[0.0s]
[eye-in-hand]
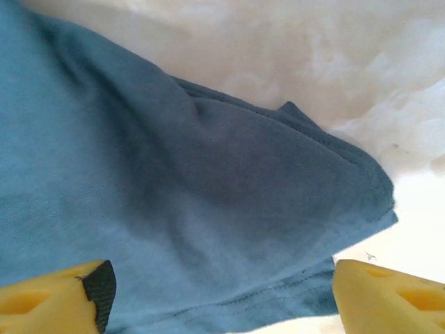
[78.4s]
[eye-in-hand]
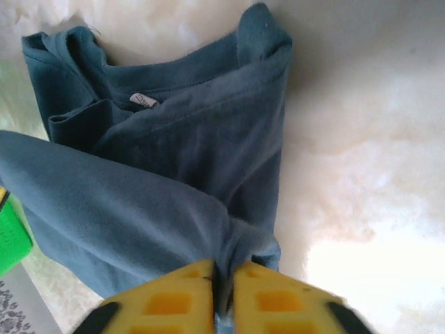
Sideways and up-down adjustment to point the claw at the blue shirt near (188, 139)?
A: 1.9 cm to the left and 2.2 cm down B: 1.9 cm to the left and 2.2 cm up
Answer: B: 1.9 cm to the left and 2.2 cm up
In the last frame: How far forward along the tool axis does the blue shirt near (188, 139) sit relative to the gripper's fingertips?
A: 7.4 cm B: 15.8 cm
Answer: A: 7.4 cm
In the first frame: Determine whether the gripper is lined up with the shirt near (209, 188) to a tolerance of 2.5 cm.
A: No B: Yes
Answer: B: Yes
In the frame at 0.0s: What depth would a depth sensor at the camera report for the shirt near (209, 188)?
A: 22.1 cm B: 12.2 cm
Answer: B: 12.2 cm
